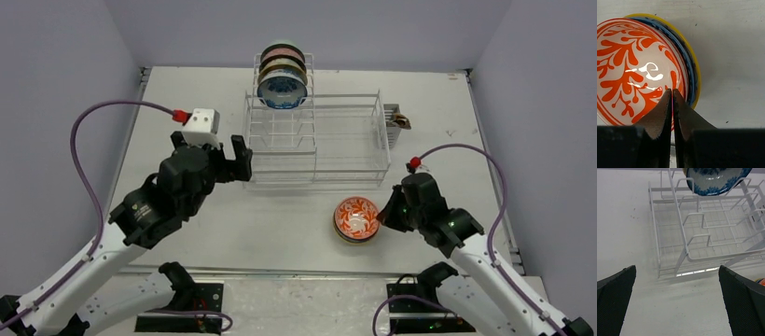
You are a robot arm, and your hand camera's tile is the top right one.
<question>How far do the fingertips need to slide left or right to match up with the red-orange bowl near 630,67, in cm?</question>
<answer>left: 4.7 cm</answer>
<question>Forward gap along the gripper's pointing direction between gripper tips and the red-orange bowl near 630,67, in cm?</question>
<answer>5.5 cm</answer>
